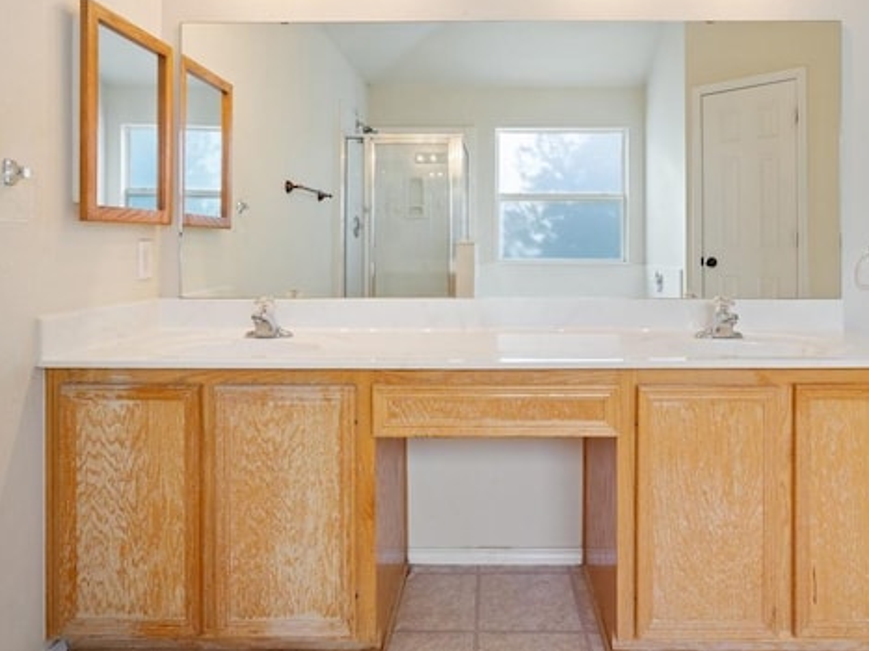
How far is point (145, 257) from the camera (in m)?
2.049
